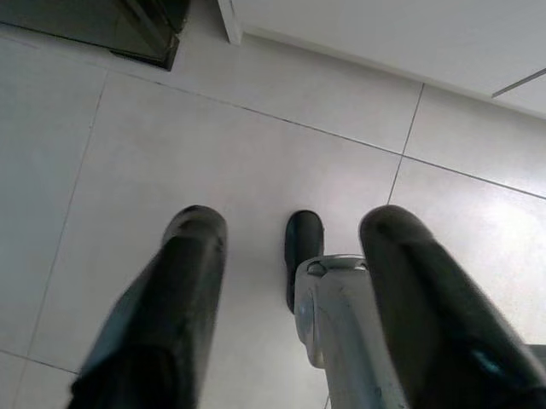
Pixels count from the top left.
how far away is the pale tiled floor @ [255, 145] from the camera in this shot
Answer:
Maybe 25.1 inches.
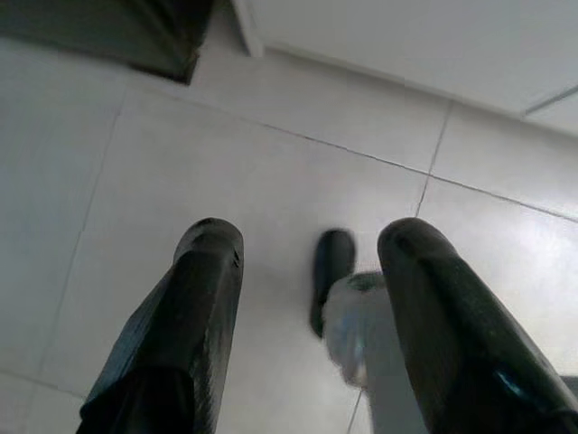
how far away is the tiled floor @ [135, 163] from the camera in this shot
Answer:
Maybe 26.1 inches.
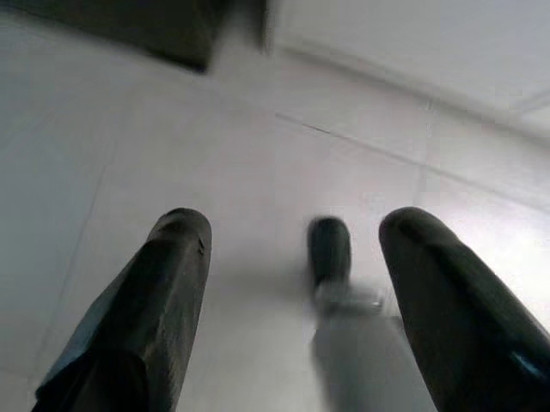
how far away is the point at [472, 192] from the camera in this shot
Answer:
Maybe 26.9 inches.
